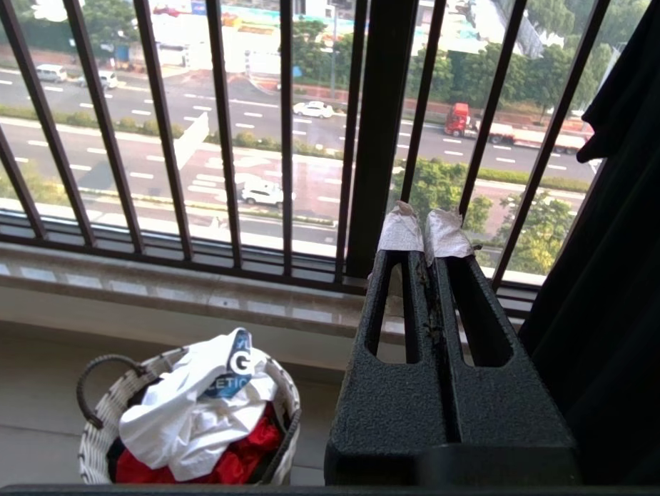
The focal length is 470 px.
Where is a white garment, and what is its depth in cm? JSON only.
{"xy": [178, 429], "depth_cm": 75.4}
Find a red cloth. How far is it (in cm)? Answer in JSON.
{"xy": [242, 457], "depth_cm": 80.5}
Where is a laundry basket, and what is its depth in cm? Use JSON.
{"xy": [103, 418], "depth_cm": 86.7}
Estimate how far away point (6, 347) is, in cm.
123.6
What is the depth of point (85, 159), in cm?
107.7
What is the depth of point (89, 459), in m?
0.81
